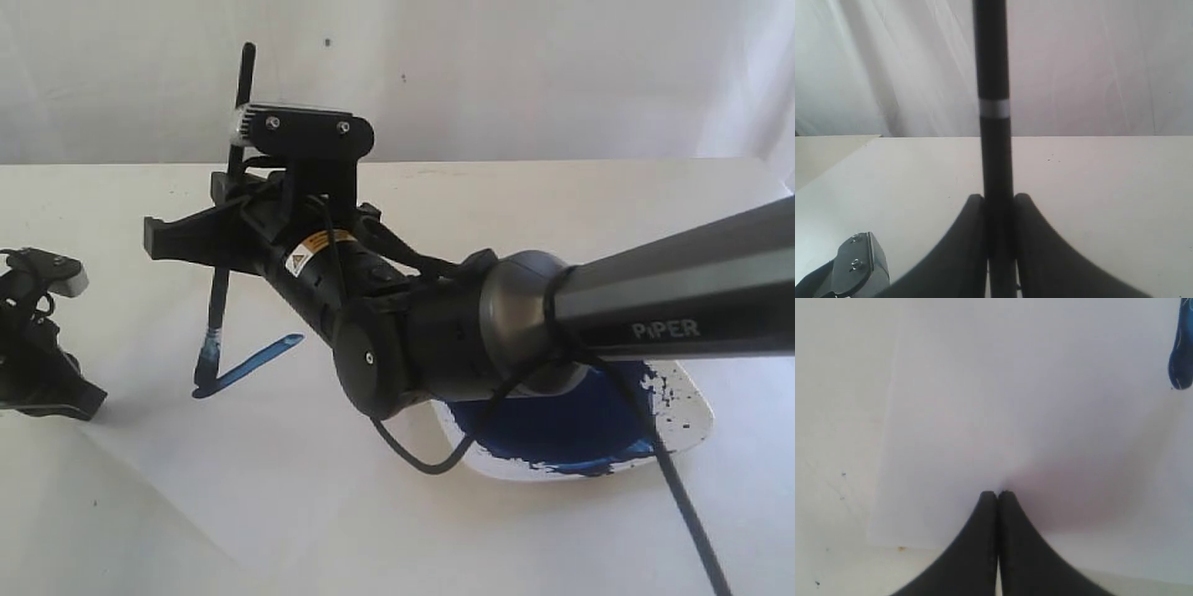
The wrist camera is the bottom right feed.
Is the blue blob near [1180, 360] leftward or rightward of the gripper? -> Should be right.
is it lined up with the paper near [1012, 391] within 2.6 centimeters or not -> No
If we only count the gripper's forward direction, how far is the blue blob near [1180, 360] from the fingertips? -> Something like 1.5 inches.
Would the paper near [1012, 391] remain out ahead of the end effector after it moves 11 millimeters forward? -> Yes
